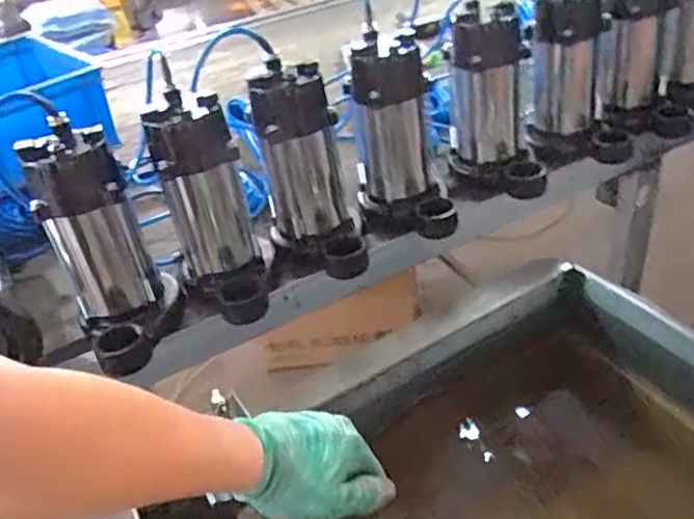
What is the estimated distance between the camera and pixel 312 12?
186.6 centimetres

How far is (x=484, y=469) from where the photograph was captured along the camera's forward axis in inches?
29.43

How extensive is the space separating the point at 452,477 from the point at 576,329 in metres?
0.225

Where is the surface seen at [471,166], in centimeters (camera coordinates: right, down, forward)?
(18.6, -13.9, 96.8)

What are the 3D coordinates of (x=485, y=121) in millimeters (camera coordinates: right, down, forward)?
(200, -198, 931)

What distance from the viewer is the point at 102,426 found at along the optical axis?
0.346 meters

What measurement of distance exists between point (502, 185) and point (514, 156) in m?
0.065

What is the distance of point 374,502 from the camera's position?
49.2 centimetres

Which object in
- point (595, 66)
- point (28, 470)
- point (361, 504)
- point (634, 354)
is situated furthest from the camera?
point (595, 66)

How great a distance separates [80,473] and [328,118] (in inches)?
20.99

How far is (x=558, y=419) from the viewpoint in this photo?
744mm

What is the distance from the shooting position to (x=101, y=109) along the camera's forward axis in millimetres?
1137

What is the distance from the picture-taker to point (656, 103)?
100.5cm

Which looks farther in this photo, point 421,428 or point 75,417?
point 421,428

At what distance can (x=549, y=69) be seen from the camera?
0.941 metres

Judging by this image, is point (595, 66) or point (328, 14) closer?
point (595, 66)

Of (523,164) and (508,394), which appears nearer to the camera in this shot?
(508,394)

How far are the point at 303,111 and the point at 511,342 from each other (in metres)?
0.364

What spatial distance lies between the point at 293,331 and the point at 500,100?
40.37 inches

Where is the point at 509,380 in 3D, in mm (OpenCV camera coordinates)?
(189, 141, 752)

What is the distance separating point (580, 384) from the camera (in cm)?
74.5

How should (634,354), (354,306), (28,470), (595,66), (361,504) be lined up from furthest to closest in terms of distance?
(354,306) > (595,66) > (634,354) > (361,504) > (28,470)

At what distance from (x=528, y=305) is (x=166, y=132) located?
461mm
